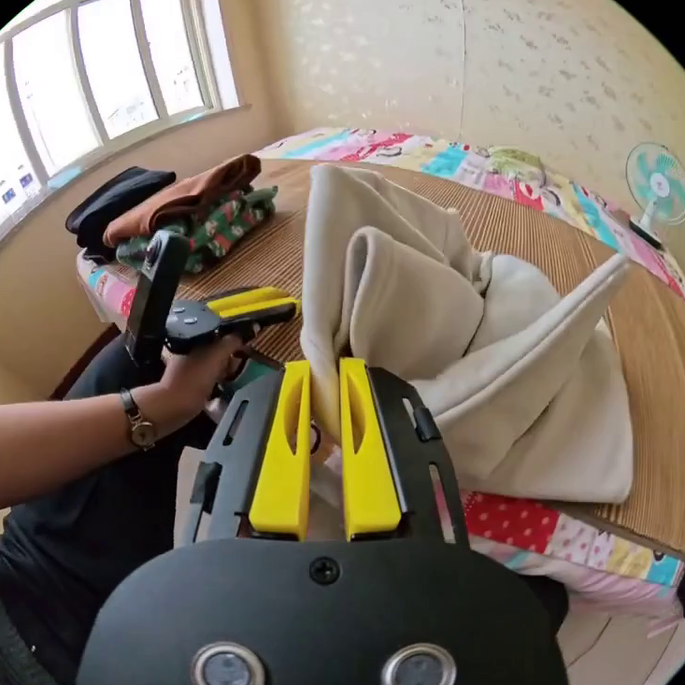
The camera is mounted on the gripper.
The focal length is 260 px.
Question: Estimate how far point (275, 511) lies from point (396, 147) in the physical scene. Report lengths in mm.
Answer: 1484 mm.

Question: Point (206, 221) nearer to the lens than point (183, 174)?
Answer: Yes.

Question: What's the depth to point (195, 164) (mm)?
Answer: 1332 mm.

Question: Estimate the distance that separates point (206, 221) and point (195, 164). Report lengths in mm.
Answer: 1467 mm.

Question: how far away is point (275, 511) from the camera in this shot
Report lengths in mm.
Answer: 57 mm.

Question: How far away does point (399, 566) sit from the point where this was shot (mm)?
Answer: 41 mm.

Question: Can you tell how far point (396, 147) is from the camera (mm)?
Answer: 1100 mm.

Question: How far off is point (398, 426) from whoever took this picture (mm)?
Answer: 84 mm.

